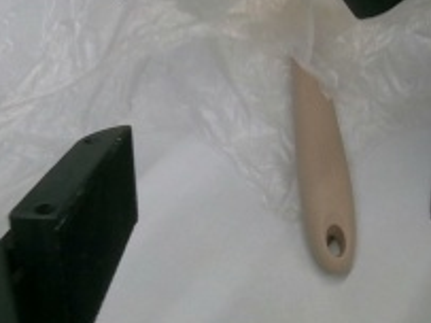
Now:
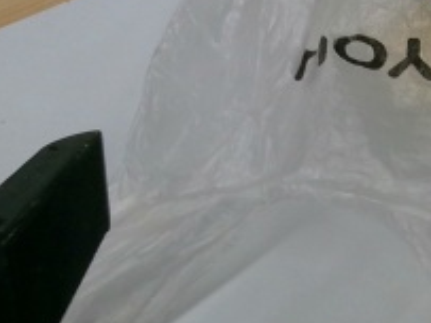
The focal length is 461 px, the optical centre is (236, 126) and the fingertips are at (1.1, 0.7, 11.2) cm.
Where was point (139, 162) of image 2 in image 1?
out of view
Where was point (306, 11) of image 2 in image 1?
out of view
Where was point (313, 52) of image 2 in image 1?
out of view
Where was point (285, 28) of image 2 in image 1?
out of view
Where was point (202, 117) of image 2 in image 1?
[18, 45]
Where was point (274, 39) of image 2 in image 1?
out of view
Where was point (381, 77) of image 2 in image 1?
out of view
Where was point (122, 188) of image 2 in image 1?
out of view
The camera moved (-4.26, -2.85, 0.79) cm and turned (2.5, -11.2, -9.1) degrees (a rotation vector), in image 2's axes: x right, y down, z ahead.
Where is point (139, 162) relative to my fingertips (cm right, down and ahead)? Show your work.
Same point in image 1: out of view, so can't triangulate
Estimated depth ≈ 24.1 cm
Right of the camera = (x - centre x) * depth / focal length = (139 - 236) * 24.1 / 461 = -5.1 cm
Down from the camera = (y - centre y) * depth / focal length = (162 - 126) * 24.1 / 461 = 1.9 cm
Offset = (right, down, depth) - fingertips = (-5.1, 1.9, 24.1) - (1.1, 0.7, 11.2) = (-6.2, 1.2, 12.9) cm
Between the fingers? no
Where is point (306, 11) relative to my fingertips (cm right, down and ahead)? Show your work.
Same point in image 1: out of view, so can't triangulate
Estimated depth ≈ 28.4 cm
Right of the camera = (x - centre x) * depth / focal length = (306 - 236) * 28.4 / 461 = 4.3 cm
Down from the camera = (y - centre y) * depth / focal length = (11 - 126) * 28.4 / 461 = -7.1 cm
Offset = (right, down, depth) - fingertips = (4.3, -7.1, 28.4) - (1.1, 0.7, 11.2) = (3.2, -7.8, 17.2) cm
Between the fingers? no
